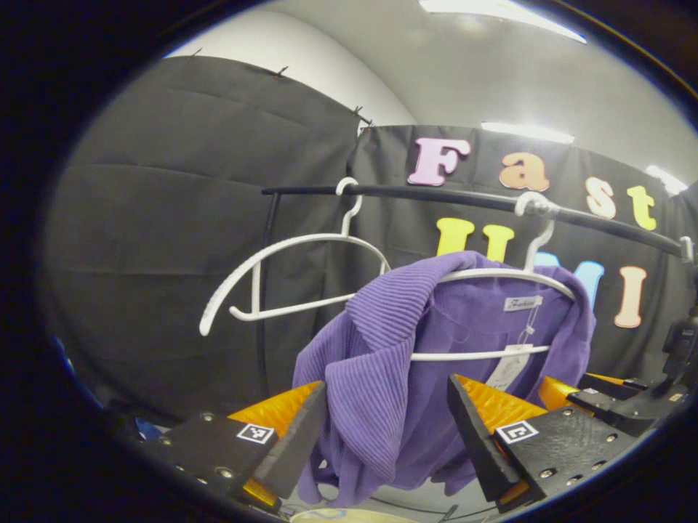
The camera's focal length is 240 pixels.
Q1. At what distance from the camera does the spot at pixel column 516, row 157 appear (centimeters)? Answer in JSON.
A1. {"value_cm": 81.9}

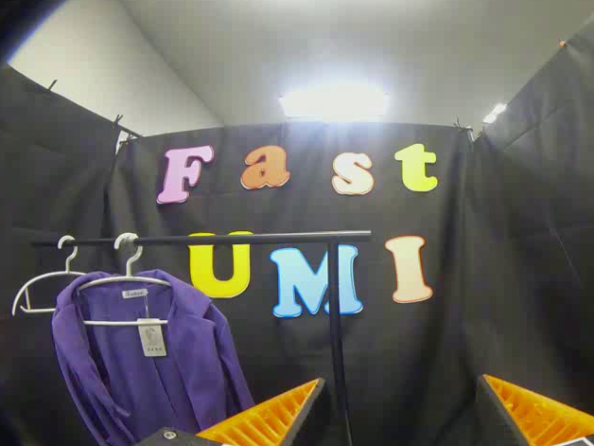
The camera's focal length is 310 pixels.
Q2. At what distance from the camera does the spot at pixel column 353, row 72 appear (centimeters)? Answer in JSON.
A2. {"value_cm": 276.9}

